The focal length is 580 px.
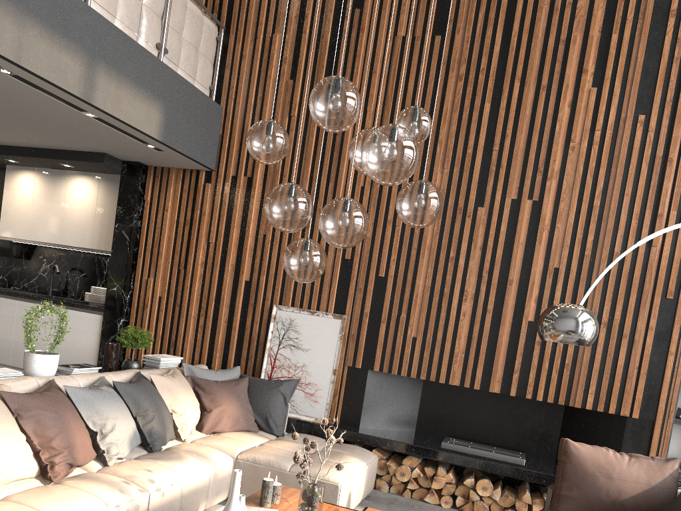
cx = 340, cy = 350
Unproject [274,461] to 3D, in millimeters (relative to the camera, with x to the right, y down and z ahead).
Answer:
(-461, 782, 4100)

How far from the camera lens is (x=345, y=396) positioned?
532 centimetres

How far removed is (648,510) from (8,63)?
474cm

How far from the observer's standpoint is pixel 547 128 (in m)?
4.72

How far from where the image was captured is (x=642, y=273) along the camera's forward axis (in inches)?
179

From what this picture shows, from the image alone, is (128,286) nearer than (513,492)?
No

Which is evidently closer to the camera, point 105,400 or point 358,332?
point 105,400

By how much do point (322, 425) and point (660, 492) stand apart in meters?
2.68

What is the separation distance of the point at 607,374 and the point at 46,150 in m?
5.62

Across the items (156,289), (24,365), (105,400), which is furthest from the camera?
(156,289)

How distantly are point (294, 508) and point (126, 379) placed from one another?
1723mm

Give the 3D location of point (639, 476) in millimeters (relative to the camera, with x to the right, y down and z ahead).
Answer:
(1862, 787, 3626)

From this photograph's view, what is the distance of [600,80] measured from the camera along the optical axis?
15.1 feet

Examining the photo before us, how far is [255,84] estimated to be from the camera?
550cm

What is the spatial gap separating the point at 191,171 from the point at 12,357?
2846 mm

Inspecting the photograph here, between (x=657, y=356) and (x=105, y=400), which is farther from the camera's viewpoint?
(x=657, y=356)

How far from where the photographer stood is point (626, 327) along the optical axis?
456 cm

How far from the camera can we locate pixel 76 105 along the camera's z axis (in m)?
4.14

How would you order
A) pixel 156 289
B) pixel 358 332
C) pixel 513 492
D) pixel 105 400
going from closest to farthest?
pixel 105 400 → pixel 513 492 → pixel 358 332 → pixel 156 289

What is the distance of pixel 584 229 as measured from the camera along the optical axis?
4.66 m

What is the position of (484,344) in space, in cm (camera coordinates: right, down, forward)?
(121, -5, 489)

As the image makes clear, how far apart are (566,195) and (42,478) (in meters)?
4.22

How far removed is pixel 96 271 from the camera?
670 centimetres
